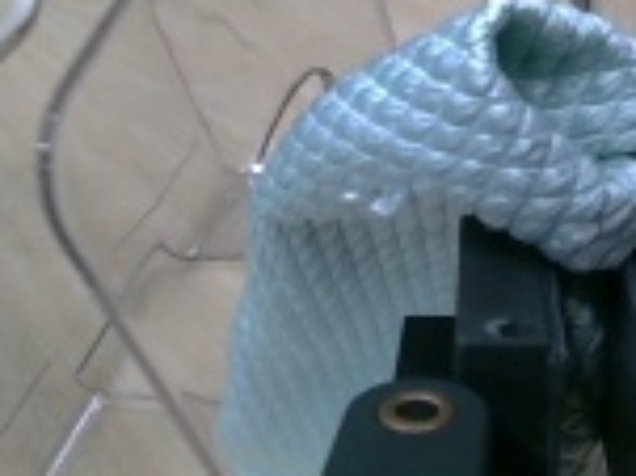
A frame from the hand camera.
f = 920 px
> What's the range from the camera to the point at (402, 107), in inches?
Around 4 in
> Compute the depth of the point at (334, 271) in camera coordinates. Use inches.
Around 4 in
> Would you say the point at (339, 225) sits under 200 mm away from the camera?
Yep
